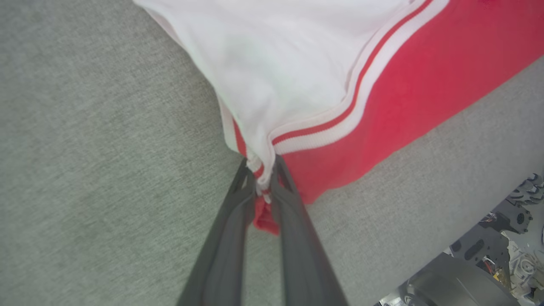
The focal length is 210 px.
1. camera to the point at x=54, y=33 distance pls
Report lengths in m.
around 0.104 m
2. What's the depth of the point at x=328, y=65 in this frame? Report lengths in m.
around 0.111 m
3. What's the distance to the point at x=430, y=29 from the camera position? Report lengths in m.
around 0.121 m
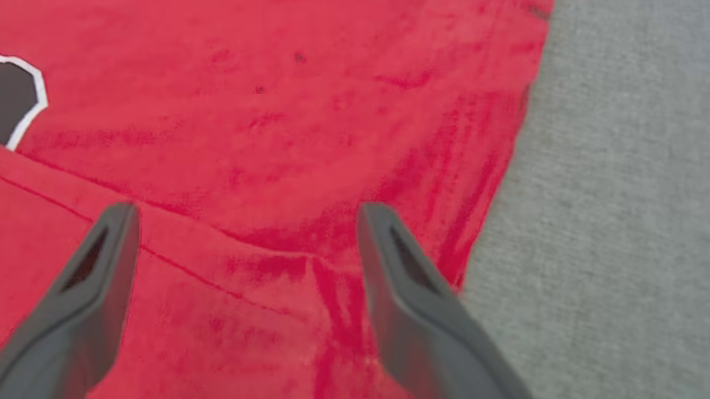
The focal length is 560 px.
4. camera to the point at x=387, y=273 distance pls
Report lengths in m.
around 0.092 m
5. What's the depth of the point at x=61, y=27 in this frame? Report lengths in m.
around 0.184 m
6. What's the distance to the point at x=602, y=1 from the camera position? Report lengths in m.
around 0.227 m
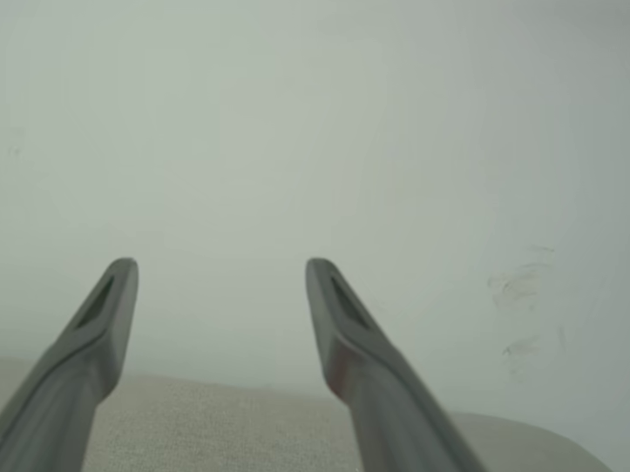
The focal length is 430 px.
7. camera to the point at x=15, y=375 distance pls
Report lengths in m.
around 0.423 m
8. What's the depth of the point at x=6, y=349 in this frame? Report lengths in m.
around 0.616 m
9. What's the distance to the point at x=266, y=258 from the camera position? Report lengths in m.
around 0.625 m
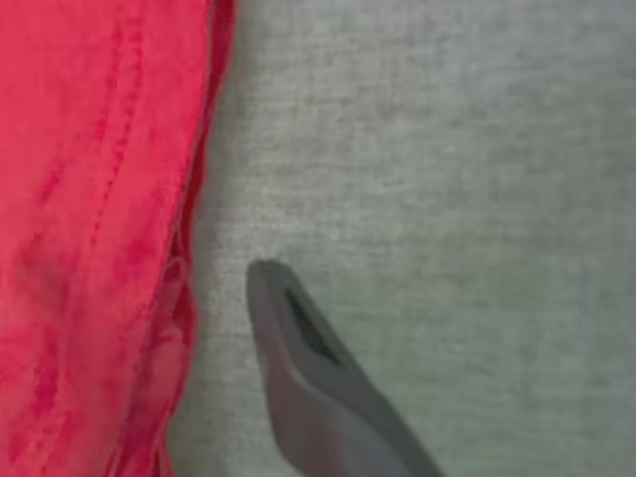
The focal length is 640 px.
10. camera to the point at x=111, y=225 distance pls
Report lengths in m.
around 0.114 m
11. What's the depth of the point at x=46, y=304 in this frame? Report lengths in m.
around 0.119 m
12. What's the distance to the point at x=154, y=191 from the camera position? Report lengths in m.
around 0.112 m
